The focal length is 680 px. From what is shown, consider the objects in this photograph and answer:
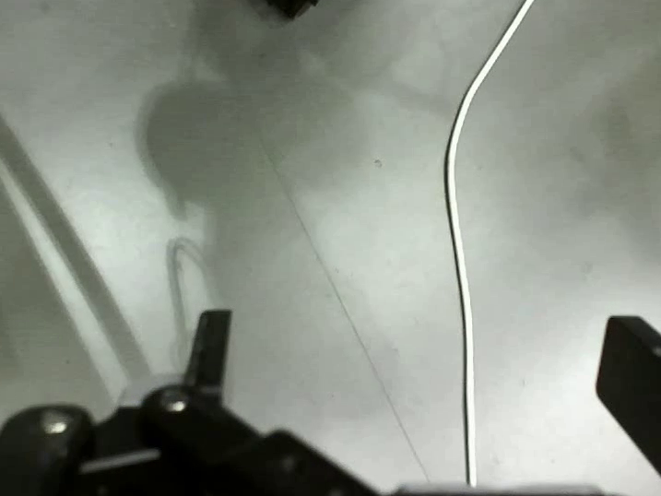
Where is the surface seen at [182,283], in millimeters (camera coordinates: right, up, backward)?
(-196, -47, -887)

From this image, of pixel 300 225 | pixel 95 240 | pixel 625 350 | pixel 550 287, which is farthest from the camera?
pixel 550 287

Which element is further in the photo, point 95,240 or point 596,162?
point 596,162

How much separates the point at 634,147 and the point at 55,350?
88.3 cm

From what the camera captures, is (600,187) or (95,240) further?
(600,187)

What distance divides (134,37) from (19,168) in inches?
8.80

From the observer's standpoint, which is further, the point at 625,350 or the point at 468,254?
the point at 468,254

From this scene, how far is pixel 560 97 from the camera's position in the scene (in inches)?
40.42

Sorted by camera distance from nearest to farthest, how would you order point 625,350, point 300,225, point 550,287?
point 625,350 → point 300,225 → point 550,287

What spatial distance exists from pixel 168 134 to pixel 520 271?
1.761 feet

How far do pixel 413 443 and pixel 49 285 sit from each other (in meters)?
0.54

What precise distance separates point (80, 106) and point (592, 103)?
2.407ft

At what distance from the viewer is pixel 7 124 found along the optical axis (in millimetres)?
837

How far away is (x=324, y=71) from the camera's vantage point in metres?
0.94

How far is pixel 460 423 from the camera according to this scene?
970mm

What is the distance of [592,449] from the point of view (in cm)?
101.3

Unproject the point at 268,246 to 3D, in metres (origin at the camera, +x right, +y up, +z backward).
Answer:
(-0.085, 0.002, -0.919)

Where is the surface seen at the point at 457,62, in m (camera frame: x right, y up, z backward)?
(0.181, 0.265, -0.987)

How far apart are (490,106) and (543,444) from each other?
0.50 meters

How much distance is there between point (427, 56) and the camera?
0.98m

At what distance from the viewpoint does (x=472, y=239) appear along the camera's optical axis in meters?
0.99

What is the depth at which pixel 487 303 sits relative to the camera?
0.99 metres

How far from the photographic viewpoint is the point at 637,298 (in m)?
1.04
